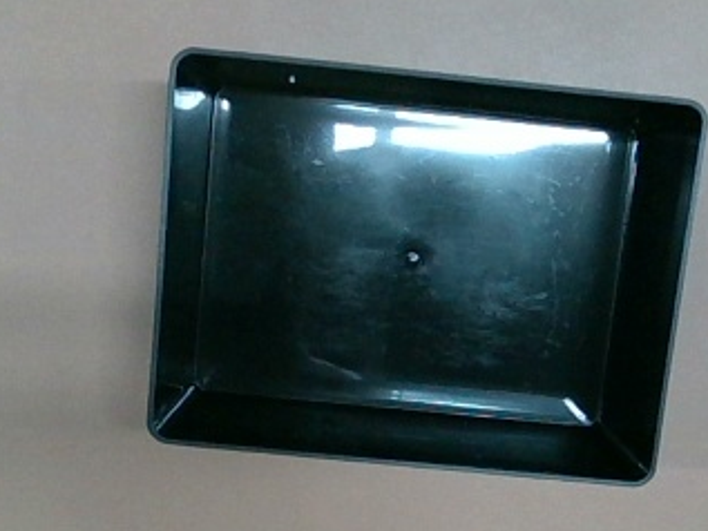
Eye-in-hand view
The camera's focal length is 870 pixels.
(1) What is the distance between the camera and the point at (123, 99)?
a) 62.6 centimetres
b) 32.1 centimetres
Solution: a
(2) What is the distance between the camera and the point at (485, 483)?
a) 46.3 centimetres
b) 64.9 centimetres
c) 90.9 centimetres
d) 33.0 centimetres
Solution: b
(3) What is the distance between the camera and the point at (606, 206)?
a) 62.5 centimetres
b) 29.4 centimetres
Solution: a
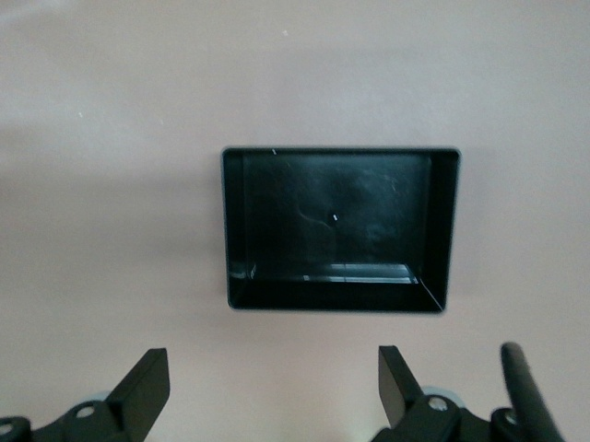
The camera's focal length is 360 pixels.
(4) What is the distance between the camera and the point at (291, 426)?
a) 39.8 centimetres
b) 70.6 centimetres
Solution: b
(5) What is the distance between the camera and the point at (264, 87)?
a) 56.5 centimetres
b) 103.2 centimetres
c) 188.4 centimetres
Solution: a
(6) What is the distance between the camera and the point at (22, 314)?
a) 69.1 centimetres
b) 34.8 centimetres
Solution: a
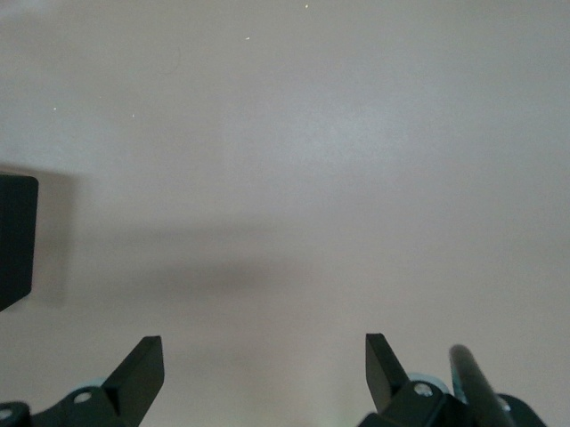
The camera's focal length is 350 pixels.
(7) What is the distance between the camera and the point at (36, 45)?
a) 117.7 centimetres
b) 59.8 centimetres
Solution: b
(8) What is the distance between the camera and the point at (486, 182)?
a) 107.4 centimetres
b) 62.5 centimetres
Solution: b
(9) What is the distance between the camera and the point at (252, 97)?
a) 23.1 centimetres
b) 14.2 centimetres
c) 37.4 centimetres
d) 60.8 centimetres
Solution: d
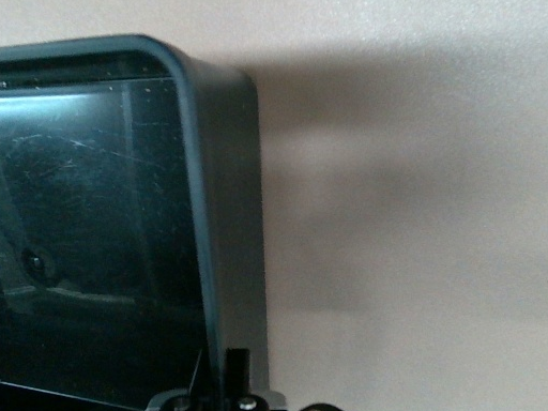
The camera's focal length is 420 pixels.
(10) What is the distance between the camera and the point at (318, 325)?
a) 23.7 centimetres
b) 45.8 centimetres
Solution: a
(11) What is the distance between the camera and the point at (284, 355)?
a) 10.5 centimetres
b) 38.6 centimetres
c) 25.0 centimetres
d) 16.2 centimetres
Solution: c
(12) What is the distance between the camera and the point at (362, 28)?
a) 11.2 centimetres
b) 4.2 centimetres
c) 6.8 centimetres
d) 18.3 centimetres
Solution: d
